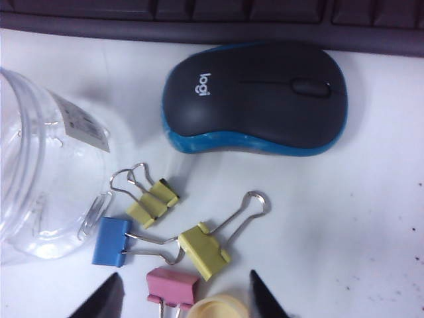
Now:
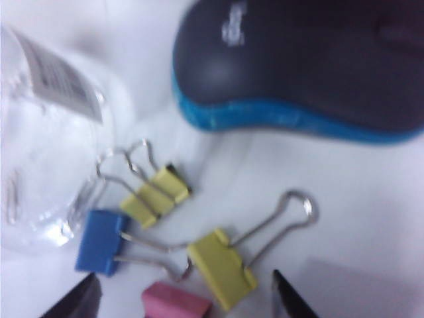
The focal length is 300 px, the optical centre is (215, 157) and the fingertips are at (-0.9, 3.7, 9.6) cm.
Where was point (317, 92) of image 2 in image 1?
[260, 125]
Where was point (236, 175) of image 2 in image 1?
[211, 183]
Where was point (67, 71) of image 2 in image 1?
[84, 115]
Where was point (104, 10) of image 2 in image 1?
[105, 64]
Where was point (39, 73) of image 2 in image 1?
[70, 119]
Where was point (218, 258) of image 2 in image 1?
[202, 244]
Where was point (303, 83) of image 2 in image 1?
[250, 120]
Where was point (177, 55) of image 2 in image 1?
[166, 103]
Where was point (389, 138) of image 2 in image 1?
[308, 152]
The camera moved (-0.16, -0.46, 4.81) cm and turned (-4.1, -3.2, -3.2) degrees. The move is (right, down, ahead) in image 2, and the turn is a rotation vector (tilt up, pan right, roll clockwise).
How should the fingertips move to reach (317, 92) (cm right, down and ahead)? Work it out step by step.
Match in image 1: (260, 125)
Lens distortion: small
Corrected for the turn = (260, 125) rotated by (4.1, 3.2, 3.2) degrees = (280, 106)
Parallax in x = 280 − 317 = -37 px
Pixels from centre = 280 − 215 = 65 px
Depth = (focal length × move right − pixels from centre × move ahead) / parallax = (300 × (-0.16) − 65 × 4.81) / (-37) = (-48 − 312.65) / (-37) = -360.65 / (-37) = 9.7 cm
Right of the camera = (x − centre x) × depth / focal length = (317 − 215) × 9.7 / 300 = 3.3 cm
Down from the camera = (y − centre y) × depth / focal length = (92 − 157) × 9.7 / 300 = -2.1 cm
From the fingertips = (right, down, depth) − fingertips = (3.3, -2.1, 9.7) − (-0.9, 3.7, 9.6) = (4.2, -5.8, 0.1) cm
If I closed now, would that point be between the fingertips? no
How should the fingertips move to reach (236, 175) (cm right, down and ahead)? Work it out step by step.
Match in image 1: (211, 183)
Lens distortion: small
Corrected for the turn = (211, 183) rotated by (4.1, 3.2, 3.2) degrees = (227, 162)
Parallax in y = 162 − 175 = -13 px
Pixels from centre = 162 − 157 = 5 px
Depth = (focal length × move down − pixels from centre × move ahead) / parallax = (300 × (-0.46) − 5 × 4.81) / (-13) = (-138 − 24.05) / (-13) = -162.05 / (-13) = 12.5 cm
Right of the camera = (x − centre x) × depth / focal length = (236 − 215) × 12.5 / 300 = 0.9 cm
Down from the camera = (y − centre y) × depth / focal length = (175 − 157) × 12.5 / 300 = 0.8 cm
From the fingertips = (right, down, depth) − fingertips = (0.9, 0.8, 12.5) − (-0.9, 3.7, 9.6) = (1.8, -2.9, 2.9) cm
If I closed now, would that point be between the fingertips? no
